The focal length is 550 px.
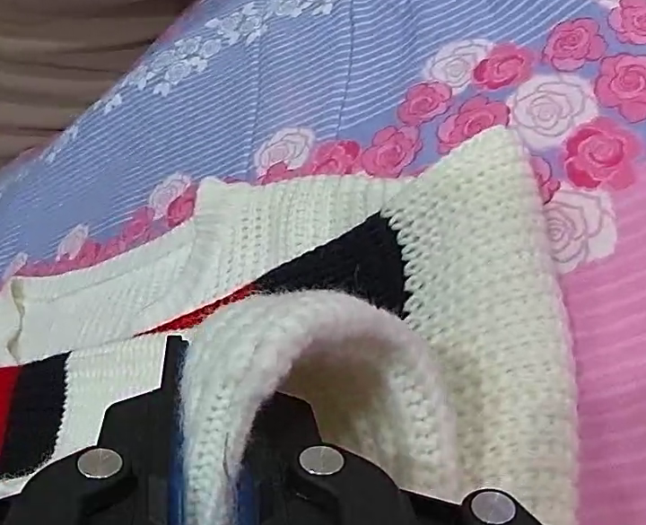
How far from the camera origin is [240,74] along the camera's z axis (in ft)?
1.205

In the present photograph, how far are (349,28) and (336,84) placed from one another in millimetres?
48

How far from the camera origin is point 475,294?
160 millimetres

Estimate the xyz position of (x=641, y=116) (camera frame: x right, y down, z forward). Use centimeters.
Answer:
(11.3, -4.6, 16.7)

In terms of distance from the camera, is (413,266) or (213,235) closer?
(413,266)

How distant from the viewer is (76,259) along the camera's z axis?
37.9 cm

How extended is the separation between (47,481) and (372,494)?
0.048 meters

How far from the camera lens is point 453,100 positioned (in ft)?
0.744

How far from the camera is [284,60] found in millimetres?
339

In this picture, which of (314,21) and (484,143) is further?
(314,21)

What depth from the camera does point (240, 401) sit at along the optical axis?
9.5 cm

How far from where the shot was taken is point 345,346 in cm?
11.3

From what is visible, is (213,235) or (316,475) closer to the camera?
(316,475)

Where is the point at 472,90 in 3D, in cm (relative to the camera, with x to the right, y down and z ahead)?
(6.6, -7.1, 22.4)

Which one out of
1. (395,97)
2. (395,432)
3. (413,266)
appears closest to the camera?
(395,432)

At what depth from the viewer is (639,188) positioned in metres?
0.156

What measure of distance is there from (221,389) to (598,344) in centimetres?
10.3

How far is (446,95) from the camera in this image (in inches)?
9.11

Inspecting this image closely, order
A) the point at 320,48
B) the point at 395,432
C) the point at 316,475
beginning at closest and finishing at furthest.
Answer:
the point at 316,475, the point at 395,432, the point at 320,48

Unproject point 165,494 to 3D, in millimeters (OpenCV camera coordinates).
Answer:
(-23, 36, 78)

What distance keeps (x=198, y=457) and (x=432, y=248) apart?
11.5 cm

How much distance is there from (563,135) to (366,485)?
0.152 metres

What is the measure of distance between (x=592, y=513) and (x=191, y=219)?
0.255 m
